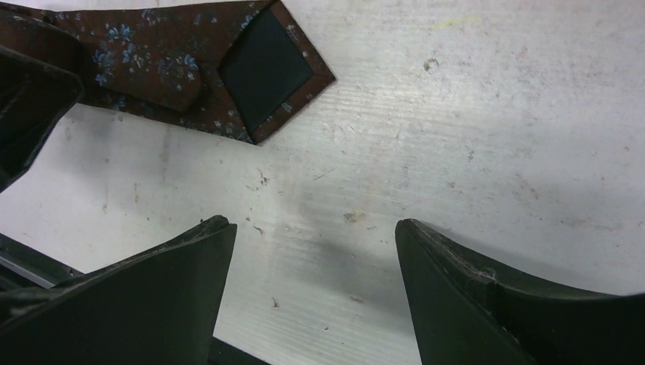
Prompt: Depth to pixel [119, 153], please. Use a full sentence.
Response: The depth of pixel [119, 153] is 239 mm.

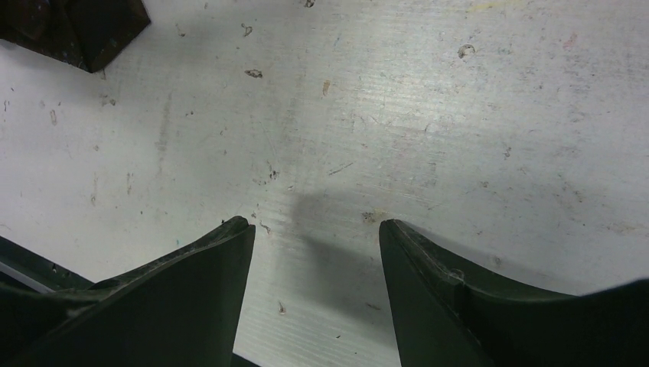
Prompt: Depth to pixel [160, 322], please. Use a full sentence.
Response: The depth of pixel [160, 322] is 65 mm.

